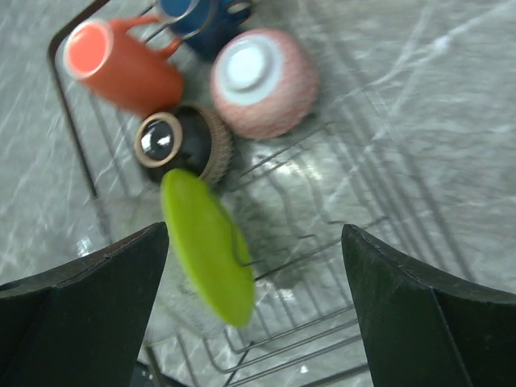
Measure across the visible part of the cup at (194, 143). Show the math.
True span ≈ 10.0 cm
Opposite edges: (135, 143), (231, 144)
Apparent span = √((231 - 135)² + (144 - 143)²) = 96 px
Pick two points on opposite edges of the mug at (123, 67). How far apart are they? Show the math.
True span ≈ 10.6 cm
Opposite edges: (67, 72), (170, 64)
Apparent span = √((170 - 67)² + (72 - 64)²) = 103 px
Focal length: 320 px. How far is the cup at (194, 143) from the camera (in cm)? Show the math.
Distance from the camera = focal length × true span / apparent span = 320 × 10.0 / 96 = 33.3 cm
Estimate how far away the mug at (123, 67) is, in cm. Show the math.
Distance from the camera = focal length × true span / apparent span = 320 × 10.6 / 103 = 32.9 cm
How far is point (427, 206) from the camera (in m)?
0.309
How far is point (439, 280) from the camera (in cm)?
8.0
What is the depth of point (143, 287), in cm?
12.1
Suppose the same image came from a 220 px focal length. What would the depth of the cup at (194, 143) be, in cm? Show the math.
Distance from the camera = focal length × true span / apparent span = 220 × 10.0 / 96 = 22.9 cm
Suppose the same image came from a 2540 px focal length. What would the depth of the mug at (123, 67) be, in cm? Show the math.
Distance from the camera = focal length × true span / apparent span = 2540 × 10.6 / 103 = 261.4 cm
